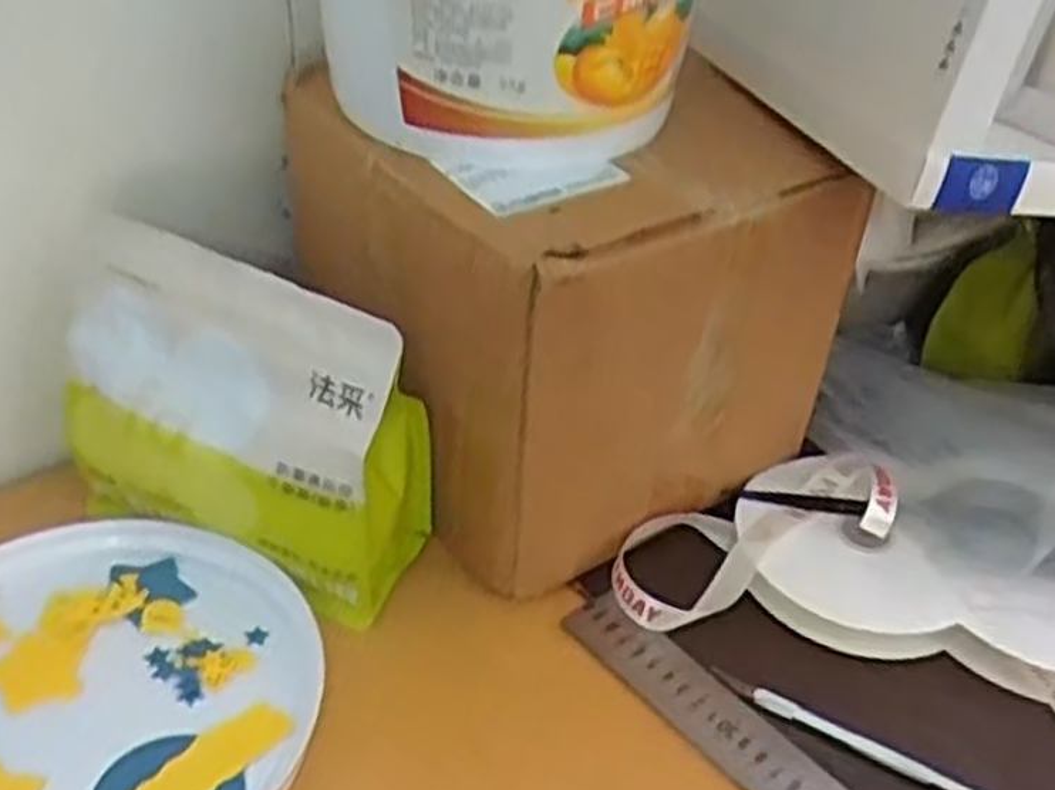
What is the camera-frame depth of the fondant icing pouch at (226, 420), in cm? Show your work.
Edge pixels: (67, 346), (431, 500)
Real span across the line of sight ≈ 19.5 cm
Span in pixels = √((431 − 67)² + (500 − 346)²) = 395 px
Focal length ≈ 1110 px
Distance from the camera = focal length × real span ÷ span in pixels = 1110 × 19.5 ÷ 395 = 54.8 cm
